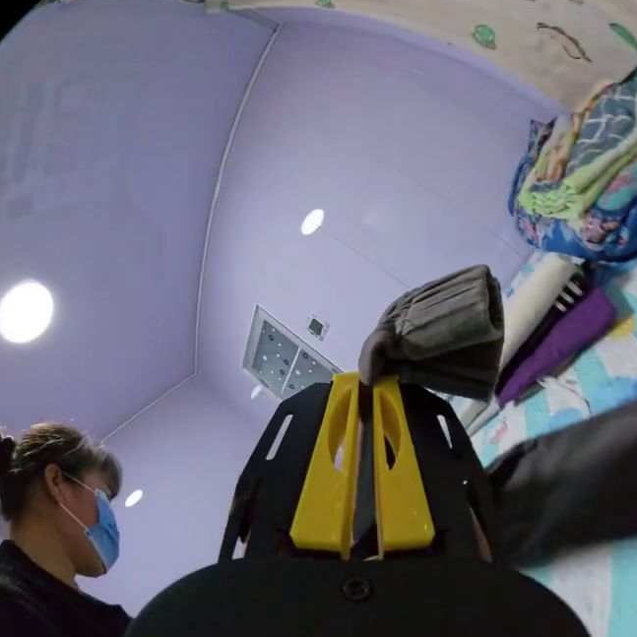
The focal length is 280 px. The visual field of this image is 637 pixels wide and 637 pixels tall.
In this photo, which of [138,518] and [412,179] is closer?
[412,179]

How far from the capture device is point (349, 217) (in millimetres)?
1934

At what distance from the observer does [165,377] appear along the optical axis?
3362 mm

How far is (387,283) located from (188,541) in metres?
3.150

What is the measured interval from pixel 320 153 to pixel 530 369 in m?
1.929

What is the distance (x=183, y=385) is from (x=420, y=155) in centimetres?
382.0

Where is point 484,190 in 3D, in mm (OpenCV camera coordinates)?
(949, -815, 1421)

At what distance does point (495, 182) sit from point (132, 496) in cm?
428.7

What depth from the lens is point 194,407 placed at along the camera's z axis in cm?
346.6

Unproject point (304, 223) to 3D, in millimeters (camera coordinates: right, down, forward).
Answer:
(-116, -727, 2132)

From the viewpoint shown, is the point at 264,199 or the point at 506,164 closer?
the point at 506,164

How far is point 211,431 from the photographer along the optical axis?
3247mm

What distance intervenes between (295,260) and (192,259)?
120.4 centimetres

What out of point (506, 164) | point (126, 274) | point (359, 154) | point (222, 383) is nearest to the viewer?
point (506, 164)

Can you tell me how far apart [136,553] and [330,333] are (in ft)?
9.968

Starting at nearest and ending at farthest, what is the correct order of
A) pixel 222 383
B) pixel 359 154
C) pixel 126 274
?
pixel 359 154
pixel 126 274
pixel 222 383

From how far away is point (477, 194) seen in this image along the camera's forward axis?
1.454 m

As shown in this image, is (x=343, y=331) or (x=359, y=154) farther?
(x=343, y=331)

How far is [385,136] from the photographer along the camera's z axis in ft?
5.302

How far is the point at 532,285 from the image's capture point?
21.28 inches

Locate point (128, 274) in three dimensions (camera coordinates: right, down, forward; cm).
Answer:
(-168.5, -45.7, 222.2)

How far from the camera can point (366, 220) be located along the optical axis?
1.876m

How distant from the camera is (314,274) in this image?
7.346ft
